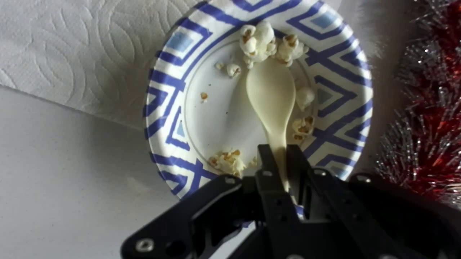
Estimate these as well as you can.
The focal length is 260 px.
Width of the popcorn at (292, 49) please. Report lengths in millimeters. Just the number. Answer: 18
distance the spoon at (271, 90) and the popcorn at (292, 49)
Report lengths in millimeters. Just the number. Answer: 31
